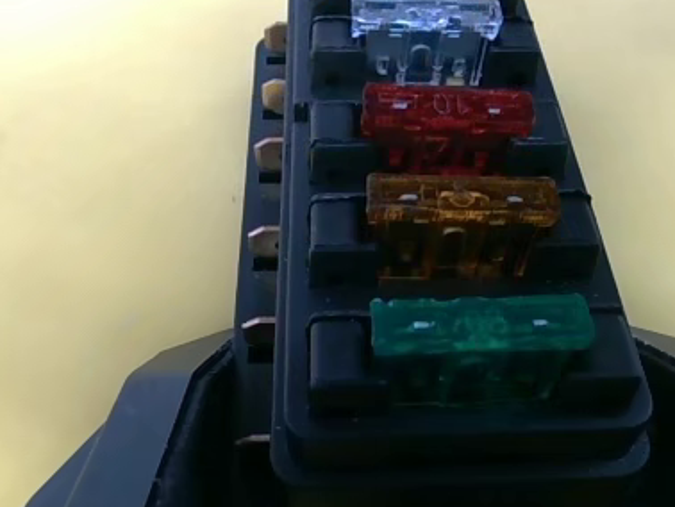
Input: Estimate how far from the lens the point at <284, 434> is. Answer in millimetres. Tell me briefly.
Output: 70 mm or so.
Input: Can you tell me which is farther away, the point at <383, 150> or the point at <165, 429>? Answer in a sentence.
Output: The point at <383, 150> sits farther back.
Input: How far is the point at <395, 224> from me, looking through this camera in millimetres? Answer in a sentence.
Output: The depth is 77 mm.
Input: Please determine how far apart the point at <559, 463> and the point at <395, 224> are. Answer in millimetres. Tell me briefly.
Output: ~30 mm
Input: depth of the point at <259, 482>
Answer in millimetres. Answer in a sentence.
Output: That's 78 mm.
